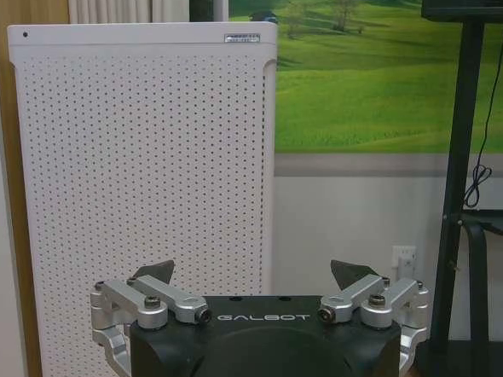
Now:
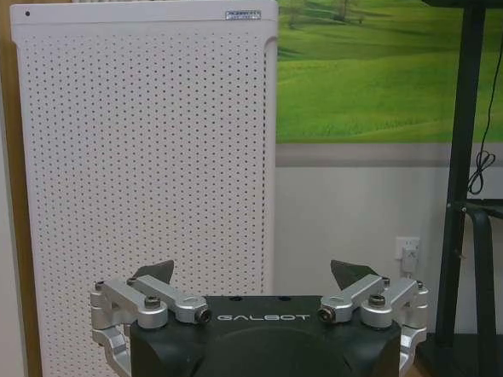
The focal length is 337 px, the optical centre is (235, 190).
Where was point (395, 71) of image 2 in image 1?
[393, 81]
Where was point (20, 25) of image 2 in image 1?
[18, 46]
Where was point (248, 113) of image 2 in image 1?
[247, 132]
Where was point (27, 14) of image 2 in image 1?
[25, 34]
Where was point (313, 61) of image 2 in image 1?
[312, 71]
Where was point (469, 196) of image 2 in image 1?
[465, 208]
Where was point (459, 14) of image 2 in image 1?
[458, 25]
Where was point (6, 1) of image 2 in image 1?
[3, 18]
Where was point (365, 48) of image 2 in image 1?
[364, 58]
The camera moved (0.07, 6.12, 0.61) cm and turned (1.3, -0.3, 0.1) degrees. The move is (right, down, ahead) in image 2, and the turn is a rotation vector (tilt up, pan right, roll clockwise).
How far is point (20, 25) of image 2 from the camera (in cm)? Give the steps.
In image 1: (18, 46)
Lens distortion: small
With the camera's turn undone = (18, 46) rotated by (-1.3, 0.3, -0.1) degrees = (22, 56)
Disparity in y = 56 − 25 = 31 px
Pixels from centre = 56 − 190 = -134 px
Depth = (focal length × move down − pixels from centre × move ahead) / disparity = (337 × 6.12 − (-134) × 0.61) / 31 = (2062.44 − (-81.74)) / 31 = 2144.18 / 31 = 69.2 cm
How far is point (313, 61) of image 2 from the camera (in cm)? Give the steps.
In image 1: (312, 71)
Lens distortion: small
With the camera's turn undone = (312, 71) rotated by (-1.3, 0.3, -0.1) degrees = (313, 79)
Disparity in y = 79 − 61 = 18 px
Pixels from centre = 79 − 190 = -111 px
Depth = (focal length × move down − pixels from centre × move ahead) / disparity = (337 × 6.12 − (-111) × 0.61) / 18 = (2062.44 − (-67.71)) / 18 = 2130.15 / 18 = 118.3 cm
